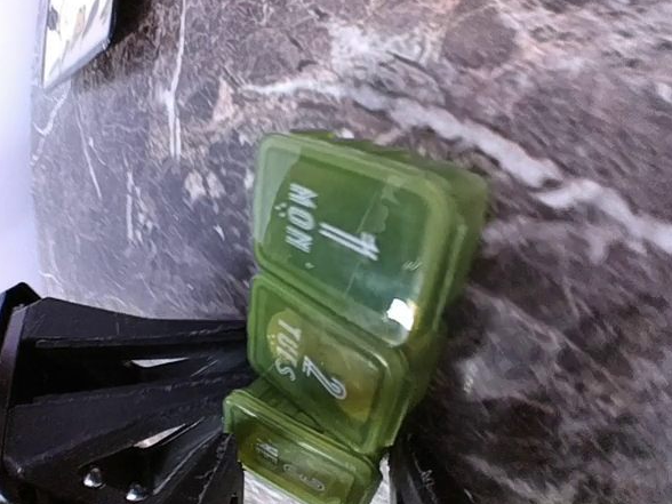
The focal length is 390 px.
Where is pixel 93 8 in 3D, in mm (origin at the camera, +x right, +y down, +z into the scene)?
(-149, -153, 178)

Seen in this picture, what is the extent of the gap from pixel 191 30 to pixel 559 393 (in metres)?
0.164

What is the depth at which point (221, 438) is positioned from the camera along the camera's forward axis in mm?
85

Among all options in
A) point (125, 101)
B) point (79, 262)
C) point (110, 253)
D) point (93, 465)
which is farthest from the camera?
point (79, 262)

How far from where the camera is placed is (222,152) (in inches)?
4.90

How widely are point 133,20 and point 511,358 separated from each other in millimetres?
219

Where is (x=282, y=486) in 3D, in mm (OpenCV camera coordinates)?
(-13, 58, 85)

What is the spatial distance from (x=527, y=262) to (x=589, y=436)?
0.131ft

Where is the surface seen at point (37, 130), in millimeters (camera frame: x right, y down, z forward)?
(-377, -155, 379)

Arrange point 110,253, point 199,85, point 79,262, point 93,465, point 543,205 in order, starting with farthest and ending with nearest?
point 79,262
point 110,253
point 199,85
point 93,465
point 543,205

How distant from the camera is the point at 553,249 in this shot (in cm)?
6.6

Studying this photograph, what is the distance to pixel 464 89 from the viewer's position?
72mm

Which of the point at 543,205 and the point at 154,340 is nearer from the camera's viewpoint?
the point at 543,205

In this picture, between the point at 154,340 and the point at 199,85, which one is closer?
the point at 154,340

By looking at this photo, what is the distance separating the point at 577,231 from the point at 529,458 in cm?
5.2

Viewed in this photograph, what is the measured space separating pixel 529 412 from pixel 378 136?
70 mm

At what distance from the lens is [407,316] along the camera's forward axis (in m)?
0.061

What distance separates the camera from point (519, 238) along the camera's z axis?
0.231ft

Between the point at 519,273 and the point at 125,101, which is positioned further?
the point at 125,101

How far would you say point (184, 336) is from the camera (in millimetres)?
106

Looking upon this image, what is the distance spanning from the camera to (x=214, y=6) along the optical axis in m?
0.117

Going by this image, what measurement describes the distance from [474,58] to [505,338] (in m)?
0.057

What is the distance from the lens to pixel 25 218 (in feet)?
1.507
